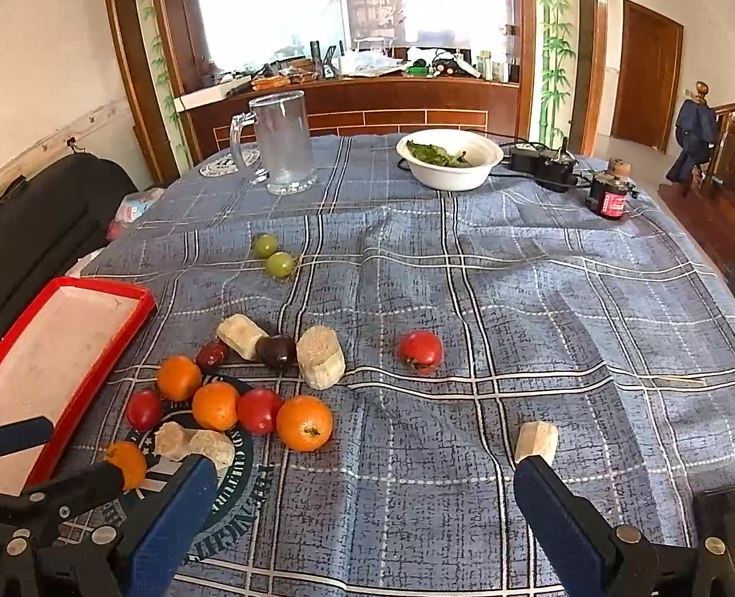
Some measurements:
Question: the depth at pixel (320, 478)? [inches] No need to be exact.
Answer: Close to 8 inches.

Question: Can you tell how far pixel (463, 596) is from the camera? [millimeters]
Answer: The camera is 138 millimeters from pixel (463, 596).

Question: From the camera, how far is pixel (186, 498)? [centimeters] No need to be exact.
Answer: Roughly 8 centimeters.

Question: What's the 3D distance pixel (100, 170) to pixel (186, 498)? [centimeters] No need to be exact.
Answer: I get 145 centimeters.

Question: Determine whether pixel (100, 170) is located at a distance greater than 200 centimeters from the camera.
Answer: Nope

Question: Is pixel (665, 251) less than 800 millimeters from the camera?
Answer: Yep

